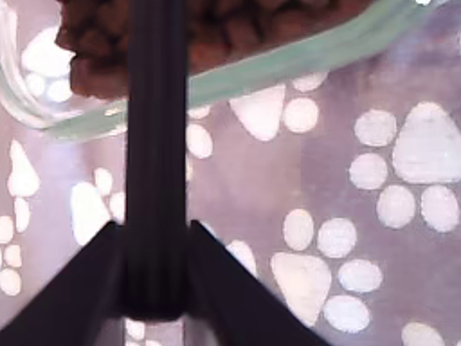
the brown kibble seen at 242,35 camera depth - 16.9 cm
